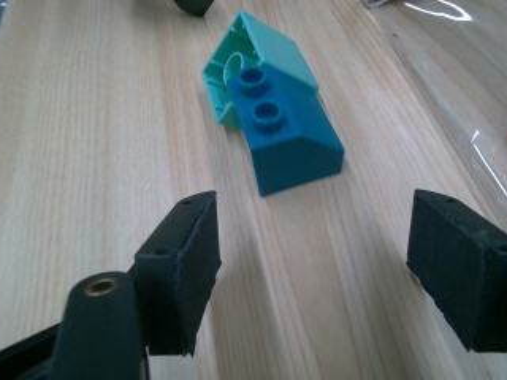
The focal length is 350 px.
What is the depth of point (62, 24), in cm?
18.4
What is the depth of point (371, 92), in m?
0.147
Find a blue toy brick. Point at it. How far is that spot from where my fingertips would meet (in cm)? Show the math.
Where the fingertips would meet: at (311, 210), depth ~ 11.2 cm
Blue toy brick: at (295, 146), depth ~ 10.4 cm
Forward = object depth - fingertip depth = 10.4 - 11.2 = -0.8 cm
Right of the fingertips ~ -0.6 cm
Down from the fingertips ~ -2.0 cm
Total distance = sqrt(forward**2 + right**2 + down**2) = sqrt((-0.8)**2 + (-0.6)**2 + (-2.0)**2) = 2.2 cm
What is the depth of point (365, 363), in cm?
9.6
